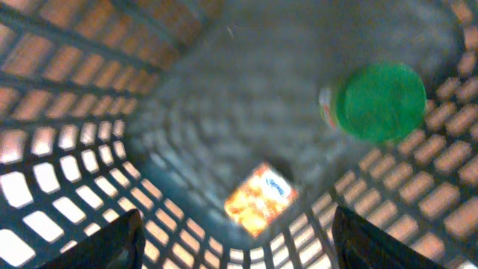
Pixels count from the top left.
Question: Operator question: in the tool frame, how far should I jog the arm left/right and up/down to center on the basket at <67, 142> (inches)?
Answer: The gripper should go 5.9 inches to the left and 1.0 inches down.

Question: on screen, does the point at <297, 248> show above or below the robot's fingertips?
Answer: The point at <297, 248> appears below the robot's fingertips in the photo.

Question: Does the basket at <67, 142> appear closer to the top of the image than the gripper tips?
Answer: Yes.

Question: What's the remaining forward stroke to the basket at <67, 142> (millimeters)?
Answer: The basket at <67, 142> is 115 millimeters ahead.

